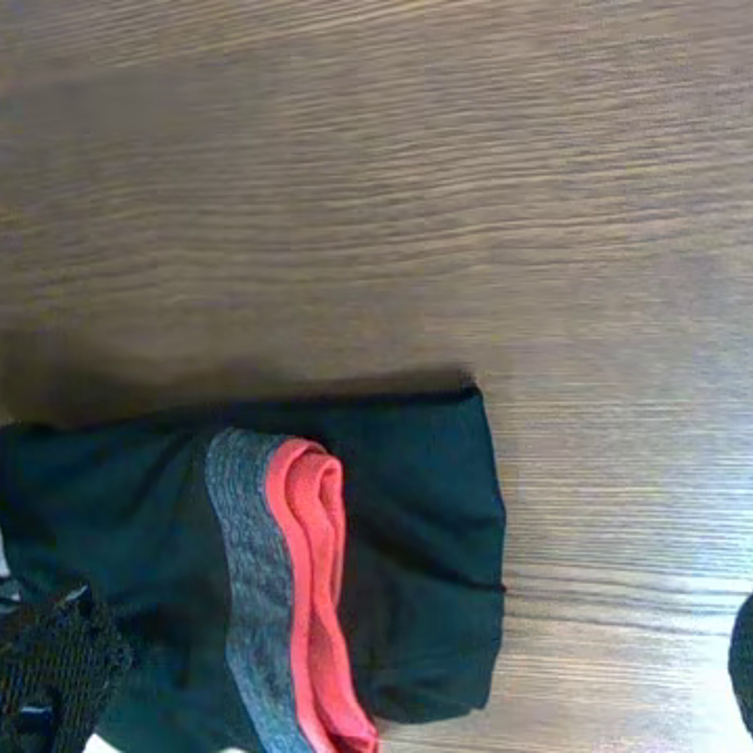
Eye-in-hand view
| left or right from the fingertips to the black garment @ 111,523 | left |
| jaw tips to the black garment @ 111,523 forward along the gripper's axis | 7 inches |
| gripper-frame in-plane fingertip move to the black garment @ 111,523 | 6 inches to the left, 5 inches down |
